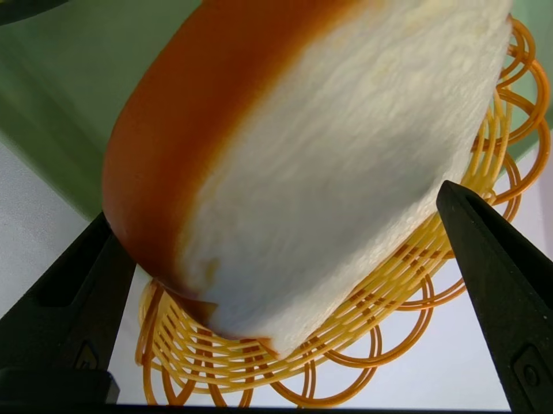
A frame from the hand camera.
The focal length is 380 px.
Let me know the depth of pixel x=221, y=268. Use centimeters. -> 7.5 cm
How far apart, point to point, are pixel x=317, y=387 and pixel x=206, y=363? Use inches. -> 5.0 in
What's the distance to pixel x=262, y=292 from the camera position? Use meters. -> 0.091 m
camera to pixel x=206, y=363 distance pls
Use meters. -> 0.139 m
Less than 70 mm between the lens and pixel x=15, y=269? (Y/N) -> N
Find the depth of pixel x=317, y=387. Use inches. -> 9.4 in
